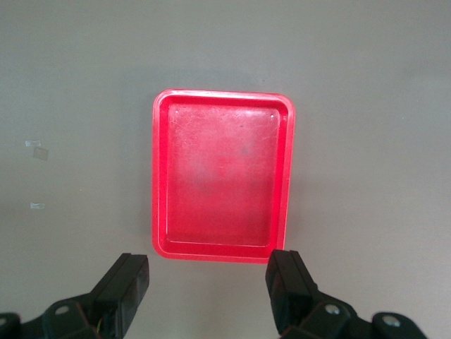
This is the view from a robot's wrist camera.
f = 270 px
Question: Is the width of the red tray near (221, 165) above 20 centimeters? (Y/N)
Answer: Y

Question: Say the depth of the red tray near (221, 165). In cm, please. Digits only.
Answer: 54.8

